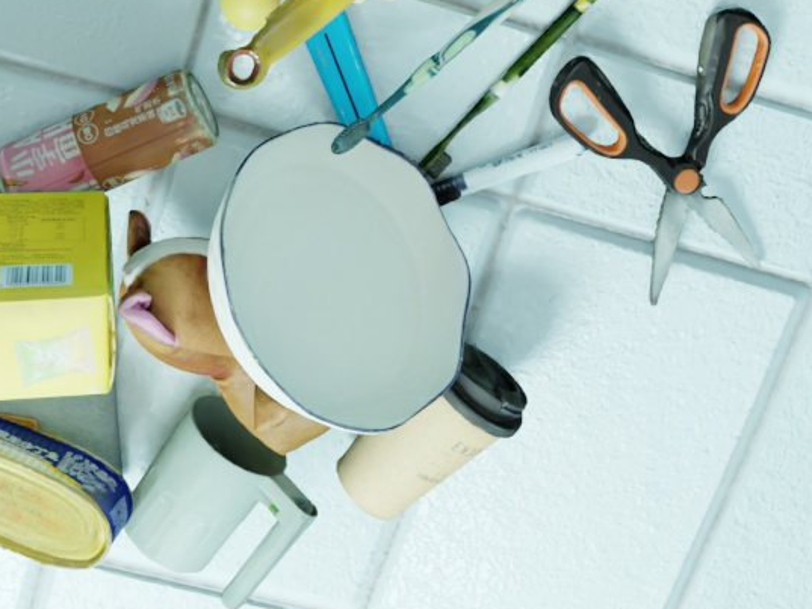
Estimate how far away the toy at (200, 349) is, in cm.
94.6
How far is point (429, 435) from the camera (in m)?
0.968
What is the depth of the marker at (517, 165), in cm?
98.9
